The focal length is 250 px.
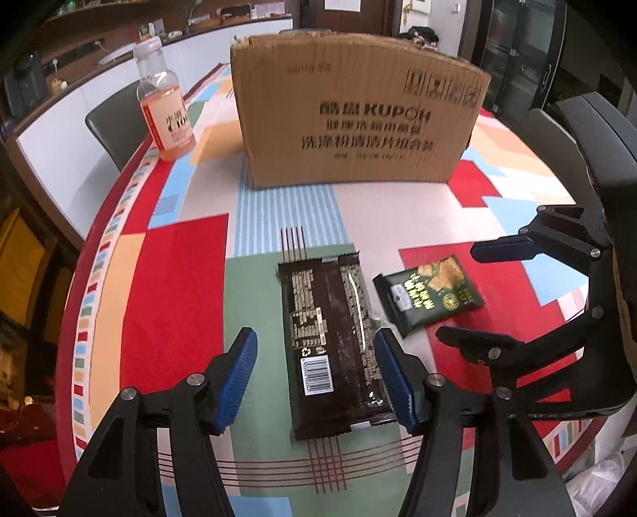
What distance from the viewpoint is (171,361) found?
152 millimetres

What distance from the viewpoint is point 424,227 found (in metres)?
0.220

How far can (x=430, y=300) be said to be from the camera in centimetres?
16.8

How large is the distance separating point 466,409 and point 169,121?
398 mm

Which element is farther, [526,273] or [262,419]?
[526,273]

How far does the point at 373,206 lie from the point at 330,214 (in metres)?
0.045

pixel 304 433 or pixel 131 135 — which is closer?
pixel 304 433

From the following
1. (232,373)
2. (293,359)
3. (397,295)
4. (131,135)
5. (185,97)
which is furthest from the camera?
(131,135)

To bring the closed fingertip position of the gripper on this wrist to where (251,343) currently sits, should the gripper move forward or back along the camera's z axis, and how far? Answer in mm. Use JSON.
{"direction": "back", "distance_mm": 21}

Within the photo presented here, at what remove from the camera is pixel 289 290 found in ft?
0.564

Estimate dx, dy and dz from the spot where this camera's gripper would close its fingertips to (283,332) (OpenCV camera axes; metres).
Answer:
(-0.022, 0.009, 0.037)

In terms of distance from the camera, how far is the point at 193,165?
0.918 feet

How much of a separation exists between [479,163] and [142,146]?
591 millimetres

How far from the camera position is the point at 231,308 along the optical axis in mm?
177

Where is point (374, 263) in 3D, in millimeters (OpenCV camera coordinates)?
(48, -6, 198)

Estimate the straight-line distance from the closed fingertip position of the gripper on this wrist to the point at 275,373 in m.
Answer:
0.049

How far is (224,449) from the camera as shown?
123 mm

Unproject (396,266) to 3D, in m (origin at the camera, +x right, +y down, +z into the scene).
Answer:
(0.067, -0.004, 0.197)

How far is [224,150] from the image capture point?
295mm

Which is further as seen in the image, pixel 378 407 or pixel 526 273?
pixel 526 273

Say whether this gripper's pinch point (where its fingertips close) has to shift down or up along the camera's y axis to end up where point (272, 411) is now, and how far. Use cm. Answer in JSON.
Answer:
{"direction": "down", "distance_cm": 5.7}

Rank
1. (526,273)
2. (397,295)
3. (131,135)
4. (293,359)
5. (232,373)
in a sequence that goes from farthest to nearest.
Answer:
1. (131,135)
2. (526,273)
3. (397,295)
4. (293,359)
5. (232,373)

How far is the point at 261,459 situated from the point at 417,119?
29.8cm

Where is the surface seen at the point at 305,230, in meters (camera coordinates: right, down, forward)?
(-0.009, -0.036, 0.216)

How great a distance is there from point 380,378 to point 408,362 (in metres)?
0.058

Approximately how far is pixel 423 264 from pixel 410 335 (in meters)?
0.066

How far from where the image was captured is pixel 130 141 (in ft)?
1.695
